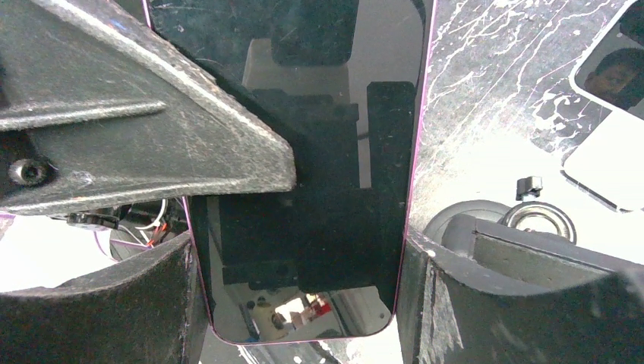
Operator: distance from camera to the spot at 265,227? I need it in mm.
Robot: 102 mm
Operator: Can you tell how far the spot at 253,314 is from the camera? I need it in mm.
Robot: 117 mm
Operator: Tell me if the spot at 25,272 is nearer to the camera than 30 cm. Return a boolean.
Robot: False
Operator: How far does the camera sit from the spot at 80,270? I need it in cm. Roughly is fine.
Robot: 50 cm
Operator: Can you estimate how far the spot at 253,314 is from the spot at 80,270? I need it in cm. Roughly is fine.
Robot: 52 cm
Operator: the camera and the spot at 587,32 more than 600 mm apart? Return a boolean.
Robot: False
